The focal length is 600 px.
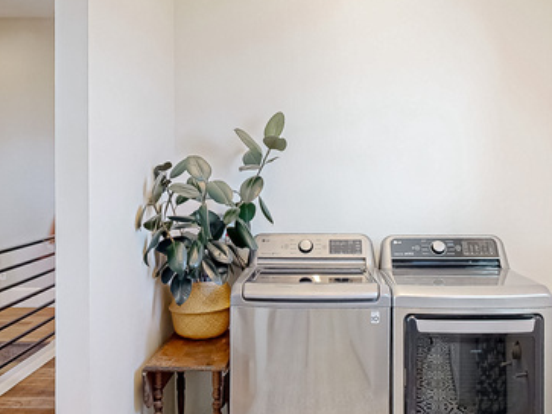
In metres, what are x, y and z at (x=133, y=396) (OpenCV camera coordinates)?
(-0.51, 0.68, 2.24)

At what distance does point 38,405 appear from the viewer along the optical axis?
3466mm

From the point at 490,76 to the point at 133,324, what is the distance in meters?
1.94

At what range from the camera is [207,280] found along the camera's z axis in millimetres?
2526

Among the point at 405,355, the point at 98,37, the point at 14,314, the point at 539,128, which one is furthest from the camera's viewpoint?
the point at 14,314

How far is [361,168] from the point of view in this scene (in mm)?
2836

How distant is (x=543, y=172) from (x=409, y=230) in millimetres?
700

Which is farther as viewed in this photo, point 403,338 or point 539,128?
point 539,128

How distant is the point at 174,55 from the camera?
284 centimetres

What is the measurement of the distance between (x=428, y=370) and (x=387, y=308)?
0.92 ft

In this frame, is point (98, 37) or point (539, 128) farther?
point (539, 128)

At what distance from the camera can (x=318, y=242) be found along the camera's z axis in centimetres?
277

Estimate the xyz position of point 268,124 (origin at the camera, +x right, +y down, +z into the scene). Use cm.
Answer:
(-2, -38, 266)

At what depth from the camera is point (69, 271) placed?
1.83 meters

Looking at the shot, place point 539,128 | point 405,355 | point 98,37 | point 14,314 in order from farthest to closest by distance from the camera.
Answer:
point 14,314, point 539,128, point 405,355, point 98,37

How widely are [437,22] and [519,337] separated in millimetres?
1489

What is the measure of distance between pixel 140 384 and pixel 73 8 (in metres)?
1.37

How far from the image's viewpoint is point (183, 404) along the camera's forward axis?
2.82 metres

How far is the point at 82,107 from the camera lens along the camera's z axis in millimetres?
1791

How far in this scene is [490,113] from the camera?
277 centimetres

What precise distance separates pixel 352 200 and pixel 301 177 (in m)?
0.26

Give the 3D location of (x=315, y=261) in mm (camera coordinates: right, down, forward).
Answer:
(191, 237, 2710)

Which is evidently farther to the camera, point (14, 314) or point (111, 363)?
point (14, 314)
